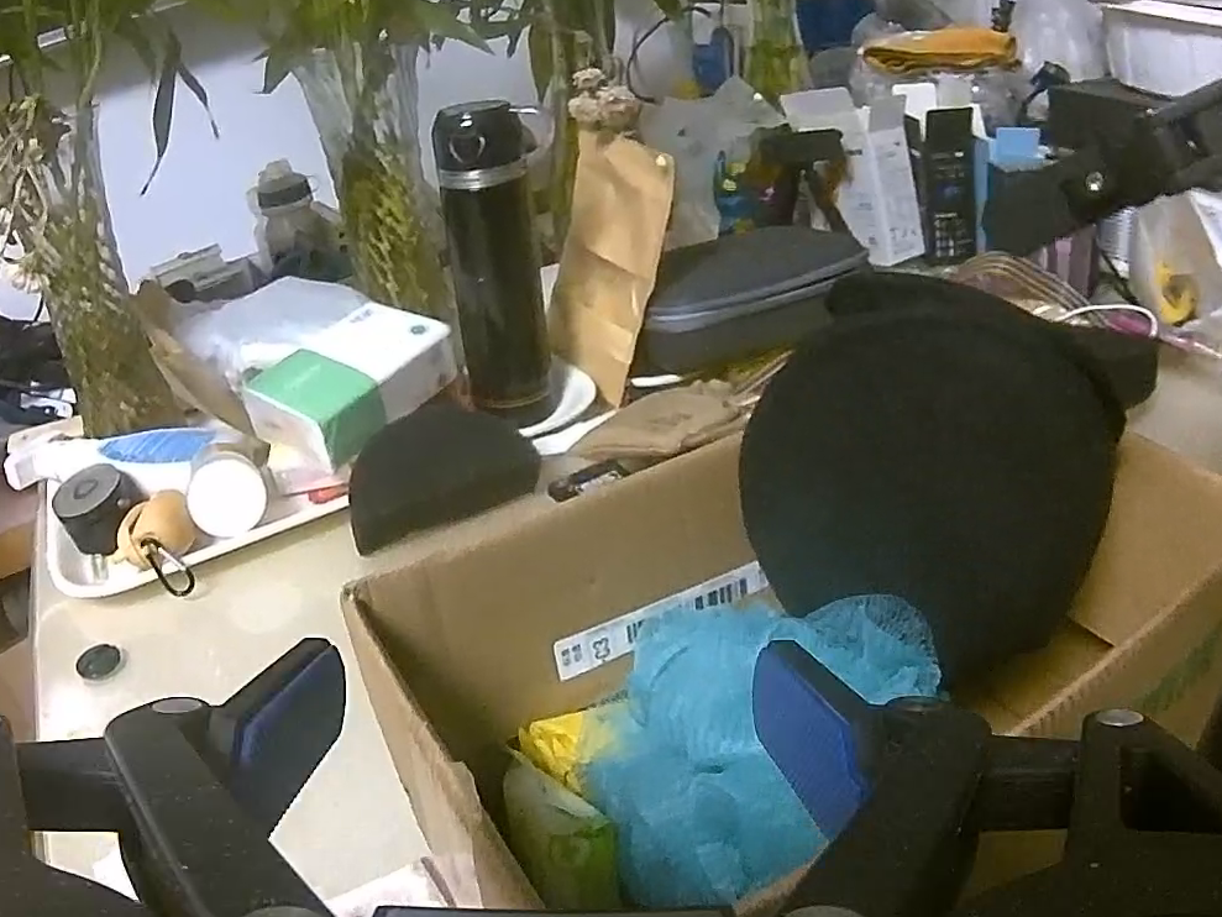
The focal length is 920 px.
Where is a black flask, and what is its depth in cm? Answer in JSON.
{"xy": [480, 139], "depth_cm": 59.0}
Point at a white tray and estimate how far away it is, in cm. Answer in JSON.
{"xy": [294, 512], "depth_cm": 61.5}
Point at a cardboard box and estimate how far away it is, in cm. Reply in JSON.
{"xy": [513, 624], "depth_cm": 30.4}
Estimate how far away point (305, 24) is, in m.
0.65
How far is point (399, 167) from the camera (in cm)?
70.6
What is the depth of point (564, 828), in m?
0.27
